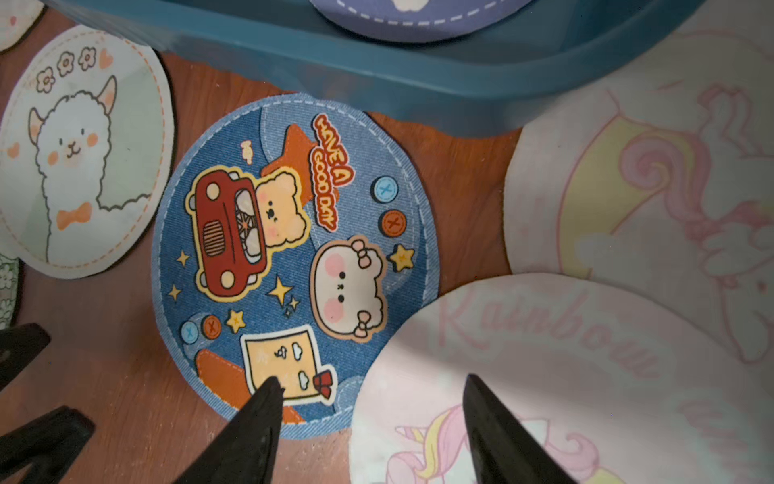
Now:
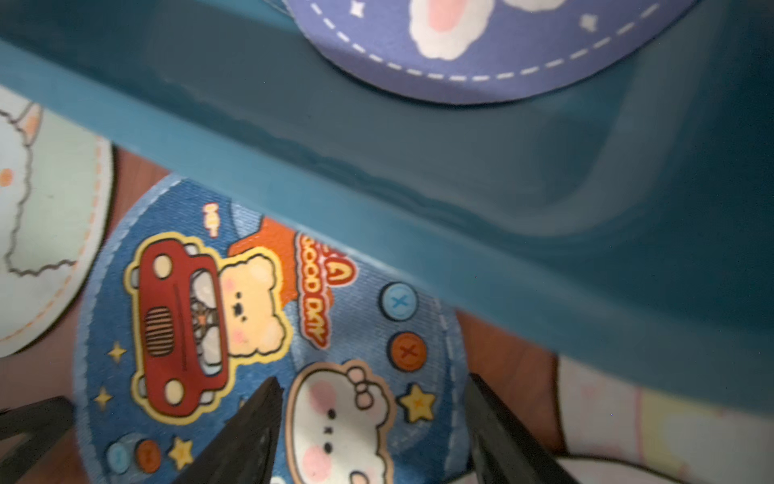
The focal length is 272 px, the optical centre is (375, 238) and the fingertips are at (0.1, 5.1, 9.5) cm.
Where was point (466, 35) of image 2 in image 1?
out of view
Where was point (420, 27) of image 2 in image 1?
out of view
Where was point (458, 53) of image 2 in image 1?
[422, 5]
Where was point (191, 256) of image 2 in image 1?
[234, 180]
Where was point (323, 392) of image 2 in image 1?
[336, 261]
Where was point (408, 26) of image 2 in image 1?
out of view
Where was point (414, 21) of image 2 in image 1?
out of view
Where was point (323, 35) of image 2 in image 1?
[326, 4]
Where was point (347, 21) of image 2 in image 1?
out of view
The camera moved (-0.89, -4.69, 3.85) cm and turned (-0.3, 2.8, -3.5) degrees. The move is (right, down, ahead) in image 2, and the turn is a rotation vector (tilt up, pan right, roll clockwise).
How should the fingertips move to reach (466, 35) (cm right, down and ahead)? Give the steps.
In image 1: out of view, so can't triangulate
Depth: about 9.2 cm
Right of the camera: about 3.1 cm
Down from the camera: about -6.4 cm
Offset = (right, down, depth) - fingertips = (3.1, -6.4, 9.2) - (0.1, 5.1, 9.5) = (3.0, -11.5, -0.3) cm
Between the fingers? no
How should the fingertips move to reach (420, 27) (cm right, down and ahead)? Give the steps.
In image 1: out of view, so can't triangulate
Depth: about 9.4 cm
Right of the camera: about 1.6 cm
Down from the camera: about -6.8 cm
Offset = (right, down, depth) - fingertips = (1.6, -6.8, 9.4) - (0.1, 5.1, 9.5) = (1.5, -11.9, -0.1) cm
Between the fingers? no
